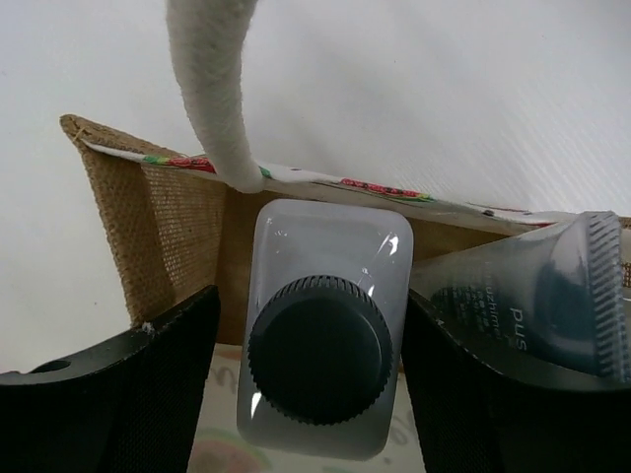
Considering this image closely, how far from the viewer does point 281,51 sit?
26.6 cm

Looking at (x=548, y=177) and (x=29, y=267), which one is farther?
(x=29, y=267)

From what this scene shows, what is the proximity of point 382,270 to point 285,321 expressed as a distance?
0.03 metres

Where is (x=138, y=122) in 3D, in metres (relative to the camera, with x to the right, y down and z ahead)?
(-0.126, -0.083, 0.273)

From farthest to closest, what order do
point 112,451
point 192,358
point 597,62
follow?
point 597,62, point 192,358, point 112,451

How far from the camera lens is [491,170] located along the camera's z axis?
261 mm

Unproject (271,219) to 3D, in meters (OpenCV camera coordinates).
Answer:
(-0.012, -0.006, 0.110)

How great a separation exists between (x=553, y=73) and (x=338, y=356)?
266 millimetres

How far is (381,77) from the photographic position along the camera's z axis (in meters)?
0.26

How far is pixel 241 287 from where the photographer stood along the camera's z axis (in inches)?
10.64

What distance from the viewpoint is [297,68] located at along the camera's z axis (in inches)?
10.45

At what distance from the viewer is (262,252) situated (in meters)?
0.11

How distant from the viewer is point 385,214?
0.11m

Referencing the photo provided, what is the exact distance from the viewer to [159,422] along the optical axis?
0.09 meters

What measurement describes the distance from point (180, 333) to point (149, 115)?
0.22 m

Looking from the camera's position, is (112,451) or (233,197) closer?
(112,451)

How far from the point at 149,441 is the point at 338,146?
8.57 inches

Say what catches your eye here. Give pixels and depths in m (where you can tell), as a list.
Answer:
- grey tapered tube [532,296]
- dark ribbed cap [321,352]: 0.091 m
